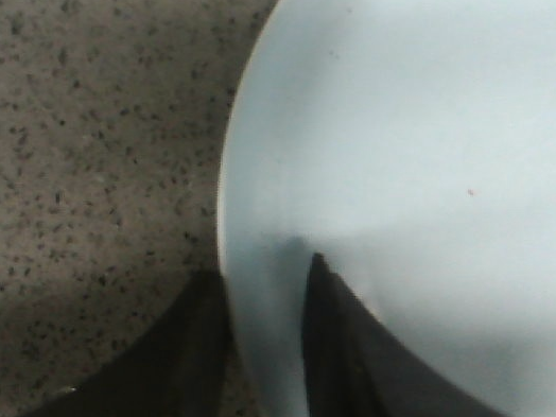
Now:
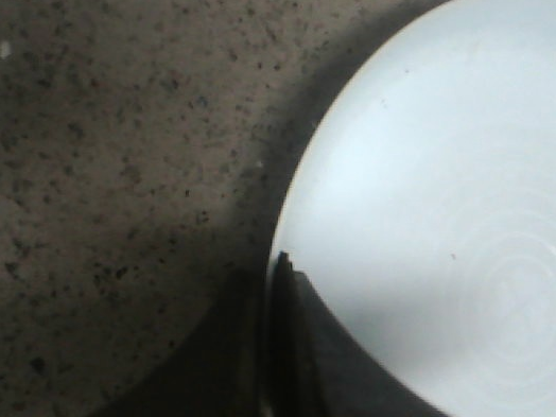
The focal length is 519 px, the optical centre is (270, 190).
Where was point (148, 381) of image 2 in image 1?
on the gripper
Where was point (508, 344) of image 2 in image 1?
out of view
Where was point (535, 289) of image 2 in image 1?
out of view
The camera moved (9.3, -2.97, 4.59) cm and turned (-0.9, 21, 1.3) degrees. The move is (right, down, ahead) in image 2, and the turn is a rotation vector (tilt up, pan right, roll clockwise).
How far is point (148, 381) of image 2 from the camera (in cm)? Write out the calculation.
Match in image 1: it moves with the camera, so can't triangulate
Estimated depth: about 7.3 cm
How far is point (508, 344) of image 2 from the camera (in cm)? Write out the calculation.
Match in image 1: out of view, so can't triangulate
Estimated depth: about 16.6 cm
